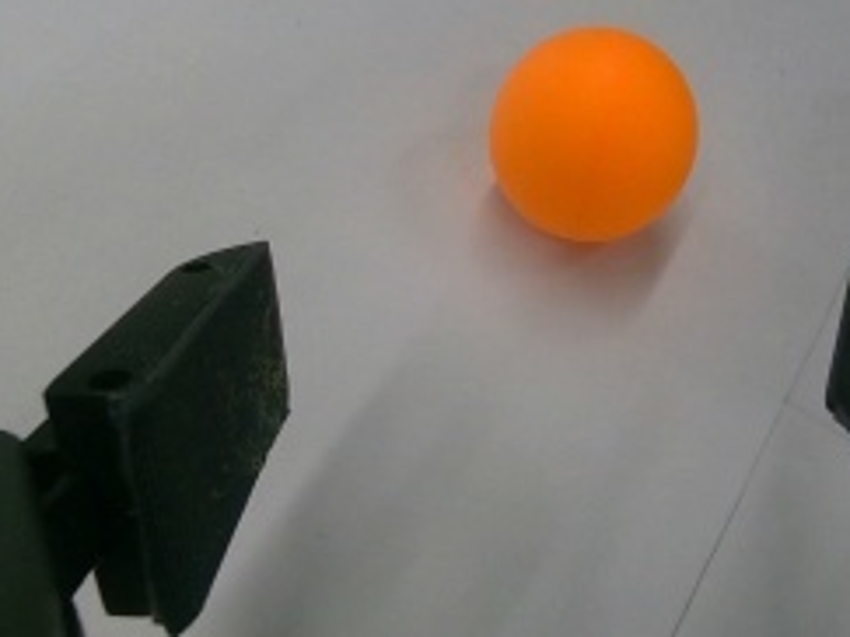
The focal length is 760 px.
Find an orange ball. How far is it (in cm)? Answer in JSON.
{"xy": [596, 127], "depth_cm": 13.0}
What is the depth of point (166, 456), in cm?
7.5
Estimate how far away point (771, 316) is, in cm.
16.1
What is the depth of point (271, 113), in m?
0.163
